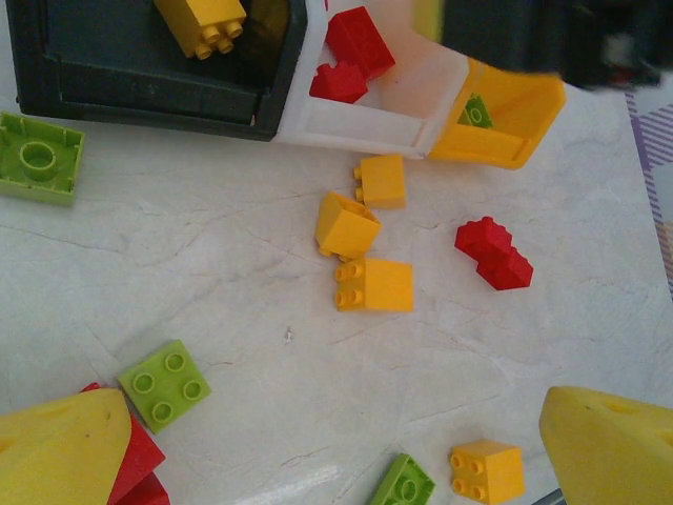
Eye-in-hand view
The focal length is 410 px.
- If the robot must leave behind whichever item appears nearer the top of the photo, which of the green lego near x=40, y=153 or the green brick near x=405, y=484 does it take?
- The green brick
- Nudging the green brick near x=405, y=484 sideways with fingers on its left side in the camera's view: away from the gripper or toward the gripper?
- Away from the gripper
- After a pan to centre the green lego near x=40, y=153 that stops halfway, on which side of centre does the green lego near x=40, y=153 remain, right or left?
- Left
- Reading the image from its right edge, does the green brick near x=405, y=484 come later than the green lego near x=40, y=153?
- No
